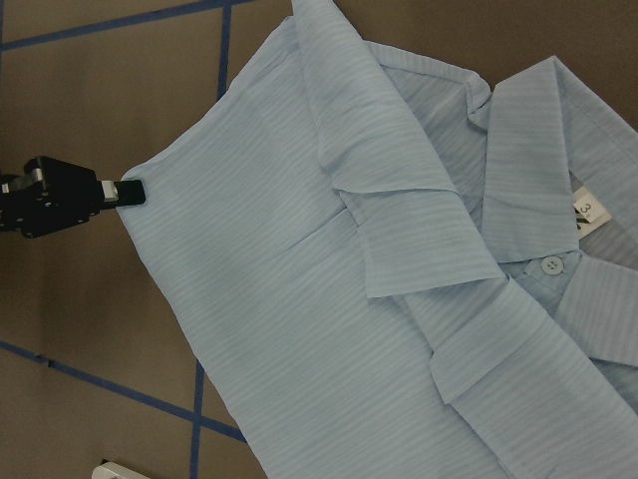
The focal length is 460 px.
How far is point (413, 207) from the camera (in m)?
0.322
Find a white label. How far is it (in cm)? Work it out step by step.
Pixel: (592, 215)
Edge pixels: (574, 193), (597, 229)
Size in pixels = √((597 − 574)² + (229 − 193)²) = 43 px
Actual size ≈ 2.5 cm
Depth = focal length × actual size / size in pixels = 460 × 2.5 / 43 = 26.7 cm
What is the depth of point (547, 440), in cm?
28.6
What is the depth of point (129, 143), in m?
0.474
